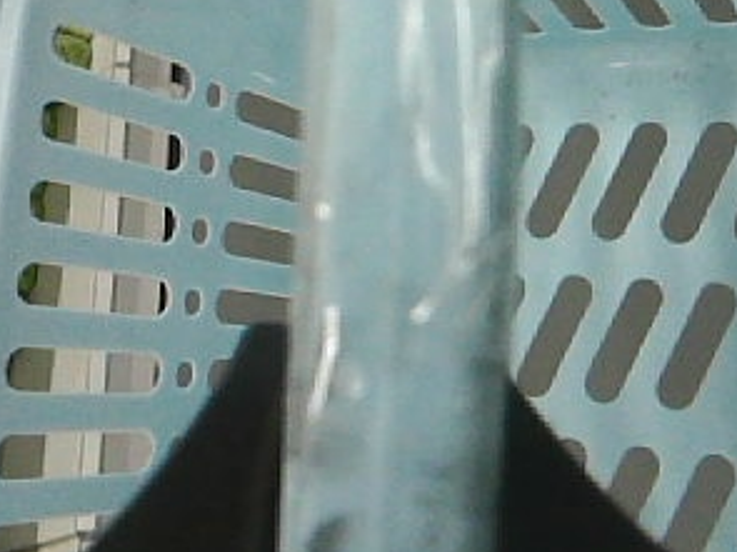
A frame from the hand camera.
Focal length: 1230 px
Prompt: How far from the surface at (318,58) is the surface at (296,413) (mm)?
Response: 26 mm

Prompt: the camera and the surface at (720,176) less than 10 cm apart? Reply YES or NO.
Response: NO

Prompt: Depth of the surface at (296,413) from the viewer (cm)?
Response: 8.9 cm

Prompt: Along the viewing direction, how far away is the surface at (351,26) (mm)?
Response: 88 mm

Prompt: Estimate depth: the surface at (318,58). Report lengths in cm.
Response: 9.0 cm

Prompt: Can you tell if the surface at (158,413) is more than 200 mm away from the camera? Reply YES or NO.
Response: YES

